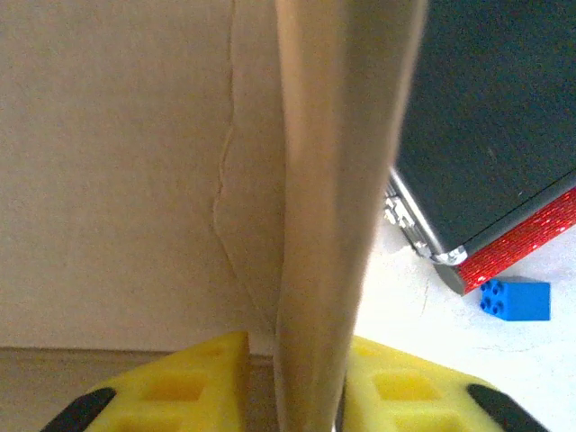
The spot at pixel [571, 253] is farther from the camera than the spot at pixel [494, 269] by 43 millimetres.
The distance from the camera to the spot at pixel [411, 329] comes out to 312 millimetres.
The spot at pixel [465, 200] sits 248 millimetres from the camera.
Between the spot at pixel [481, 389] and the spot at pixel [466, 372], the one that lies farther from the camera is the spot at pixel [466, 372].
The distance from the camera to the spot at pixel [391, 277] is 311 millimetres.
